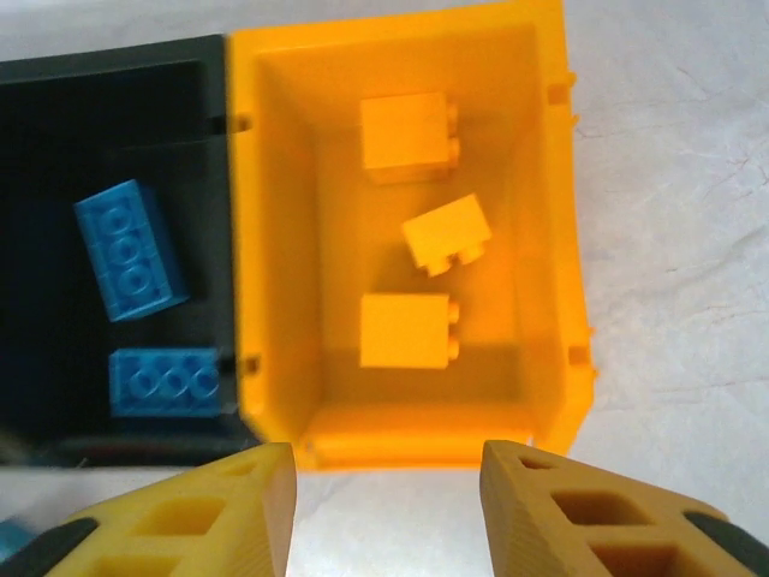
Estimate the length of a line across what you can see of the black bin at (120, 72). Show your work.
True size ≈ 18.1 cm
Opposite edges: (98, 52), (129, 465)
Apparent size = √((129 − 98)² + (465 − 52)²) = 414 px
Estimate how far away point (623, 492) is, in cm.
6.9
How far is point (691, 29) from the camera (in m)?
0.23
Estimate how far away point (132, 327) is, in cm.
25.6
